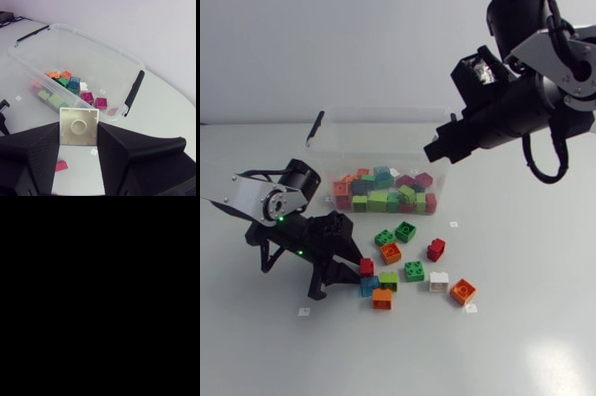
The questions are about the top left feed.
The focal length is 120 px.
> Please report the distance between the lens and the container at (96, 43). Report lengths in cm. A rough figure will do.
Approx. 30 cm
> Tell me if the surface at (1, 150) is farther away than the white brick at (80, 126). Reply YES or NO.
NO
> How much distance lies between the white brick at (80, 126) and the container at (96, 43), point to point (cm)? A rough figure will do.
Approx. 26 cm
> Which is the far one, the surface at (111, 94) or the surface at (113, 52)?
The surface at (111, 94)
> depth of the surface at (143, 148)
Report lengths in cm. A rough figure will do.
Approx. 5 cm
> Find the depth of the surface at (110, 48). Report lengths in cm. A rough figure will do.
Approx. 29 cm
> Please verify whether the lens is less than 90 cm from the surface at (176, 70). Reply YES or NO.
YES
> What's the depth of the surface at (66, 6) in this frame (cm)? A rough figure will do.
Approx. 51 cm
